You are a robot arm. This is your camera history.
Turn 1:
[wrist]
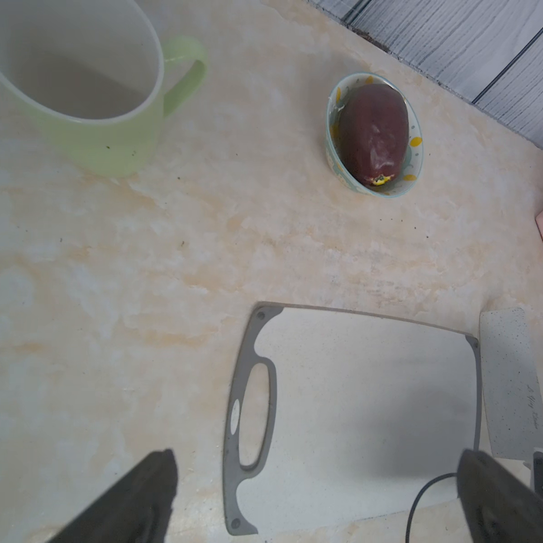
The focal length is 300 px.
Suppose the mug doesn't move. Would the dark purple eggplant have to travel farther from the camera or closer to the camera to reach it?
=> Closer.
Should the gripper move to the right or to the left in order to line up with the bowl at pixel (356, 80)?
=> Right.
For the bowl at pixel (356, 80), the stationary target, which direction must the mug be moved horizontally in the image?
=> Right.
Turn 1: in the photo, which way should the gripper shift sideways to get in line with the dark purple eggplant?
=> Right.
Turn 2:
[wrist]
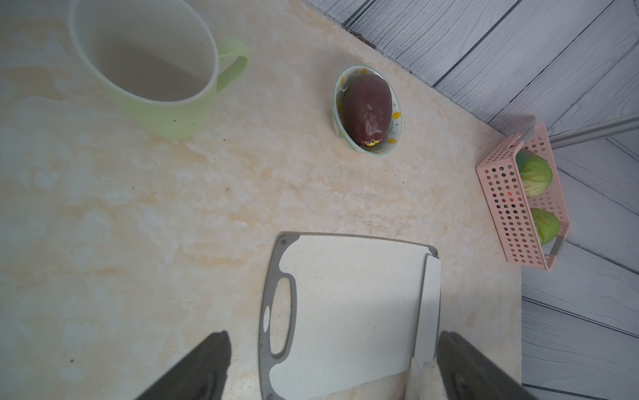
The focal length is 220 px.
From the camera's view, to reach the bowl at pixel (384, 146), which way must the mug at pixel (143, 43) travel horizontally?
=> Right.
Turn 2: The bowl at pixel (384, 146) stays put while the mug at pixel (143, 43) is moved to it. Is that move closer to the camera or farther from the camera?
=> Farther.
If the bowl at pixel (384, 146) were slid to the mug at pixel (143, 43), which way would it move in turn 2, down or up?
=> Up.
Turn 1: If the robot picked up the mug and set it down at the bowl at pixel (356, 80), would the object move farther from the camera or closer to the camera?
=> Farther.
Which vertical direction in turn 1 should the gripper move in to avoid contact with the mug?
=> Down.
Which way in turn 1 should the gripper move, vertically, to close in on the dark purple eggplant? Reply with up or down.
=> Up.
